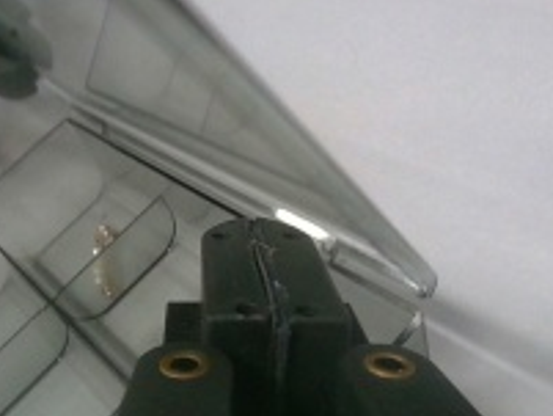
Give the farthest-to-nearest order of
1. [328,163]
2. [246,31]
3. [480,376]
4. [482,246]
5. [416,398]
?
1. [246,31]
2. [328,163]
3. [482,246]
4. [480,376]
5. [416,398]

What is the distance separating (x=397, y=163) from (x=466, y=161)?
0.080 ft

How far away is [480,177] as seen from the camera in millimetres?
226

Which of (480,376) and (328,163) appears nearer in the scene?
(480,376)

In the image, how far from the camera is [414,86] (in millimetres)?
268

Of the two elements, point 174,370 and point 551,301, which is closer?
point 174,370

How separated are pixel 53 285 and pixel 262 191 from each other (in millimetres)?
100

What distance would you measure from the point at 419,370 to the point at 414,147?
0.179m

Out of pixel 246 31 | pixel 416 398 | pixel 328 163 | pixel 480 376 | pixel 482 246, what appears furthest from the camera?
pixel 246 31

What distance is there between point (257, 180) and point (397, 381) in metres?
0.192

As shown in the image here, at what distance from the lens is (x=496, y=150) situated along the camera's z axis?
0.761 ft

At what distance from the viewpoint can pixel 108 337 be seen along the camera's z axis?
22.2 cm

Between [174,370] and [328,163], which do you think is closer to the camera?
[174,370]

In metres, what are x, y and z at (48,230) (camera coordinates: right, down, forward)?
(-0.106, 0.010, 0.266)

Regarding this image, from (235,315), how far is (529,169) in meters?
0.173

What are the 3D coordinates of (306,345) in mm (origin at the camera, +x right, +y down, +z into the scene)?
(4, 18, 79)

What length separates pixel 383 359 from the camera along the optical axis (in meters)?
0.076

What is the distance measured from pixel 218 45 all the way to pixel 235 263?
10.58 inches

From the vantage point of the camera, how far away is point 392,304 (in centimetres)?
14.3

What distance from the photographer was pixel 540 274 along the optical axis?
0.195 meters

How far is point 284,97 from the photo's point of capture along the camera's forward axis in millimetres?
291

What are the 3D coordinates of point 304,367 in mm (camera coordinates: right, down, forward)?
(3, 21, 79)

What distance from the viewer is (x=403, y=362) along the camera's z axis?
7.6 cm
